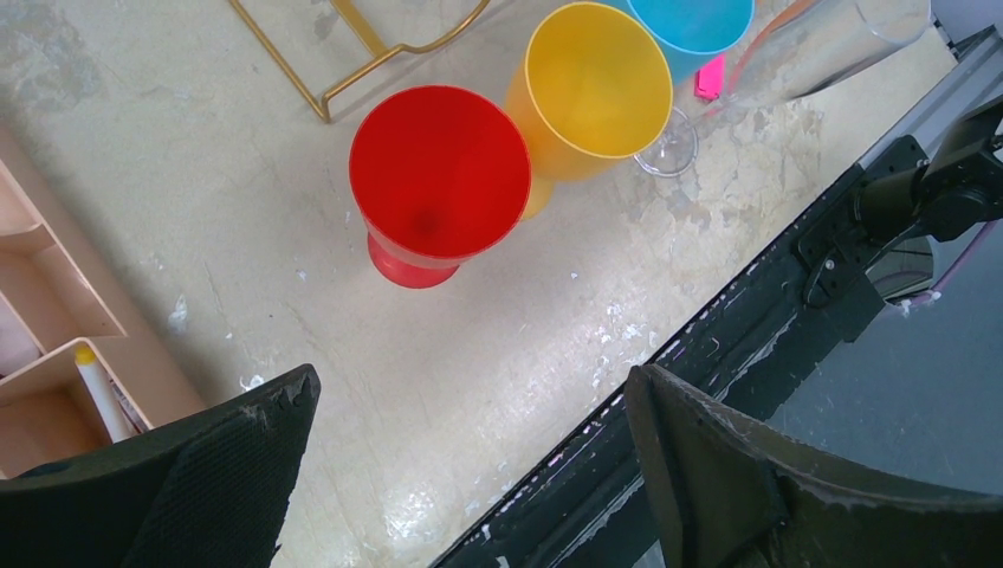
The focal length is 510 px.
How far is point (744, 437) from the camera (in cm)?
9.2
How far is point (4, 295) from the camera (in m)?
0.269
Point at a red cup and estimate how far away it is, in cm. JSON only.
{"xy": [440, 156], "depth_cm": 28.4}
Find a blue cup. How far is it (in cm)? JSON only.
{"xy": [694, 28], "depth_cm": 33.1}
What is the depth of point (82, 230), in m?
0.334
